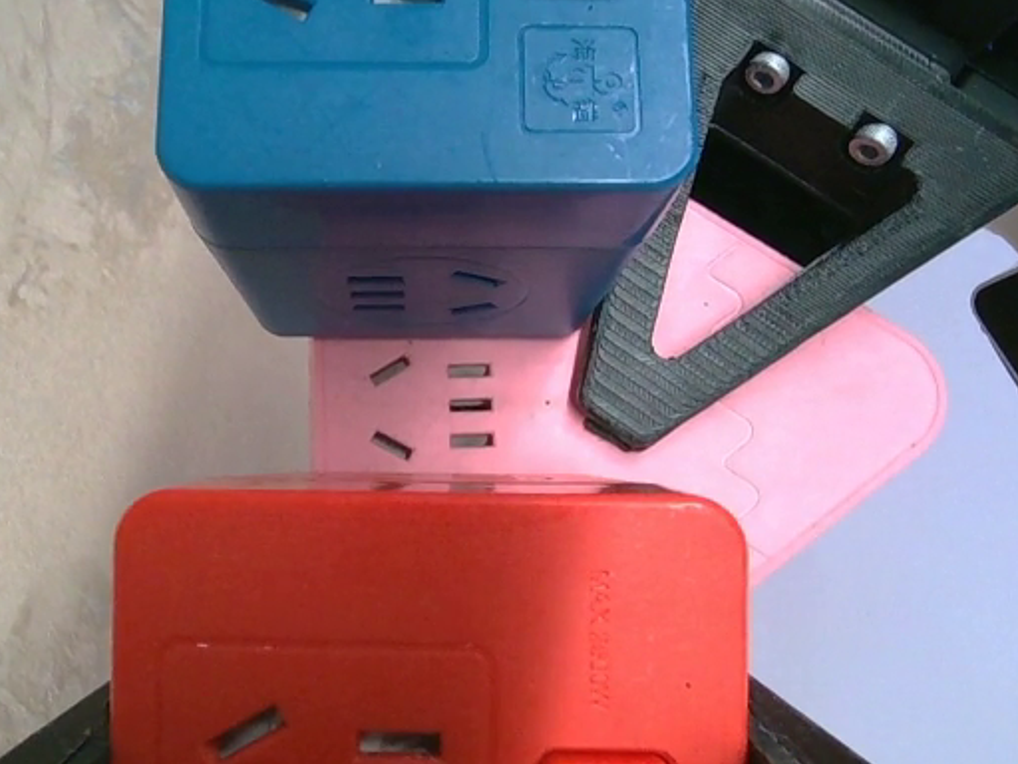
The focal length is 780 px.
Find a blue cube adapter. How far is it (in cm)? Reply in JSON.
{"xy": [426, 152], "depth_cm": 8.5}
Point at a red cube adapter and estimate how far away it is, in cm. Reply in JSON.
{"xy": [404, 699], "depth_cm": 6.7}
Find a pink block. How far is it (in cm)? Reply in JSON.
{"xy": [828, 422], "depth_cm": 13.8}
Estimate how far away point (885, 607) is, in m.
0.539
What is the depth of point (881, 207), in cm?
13.6
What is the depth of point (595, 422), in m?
0.136
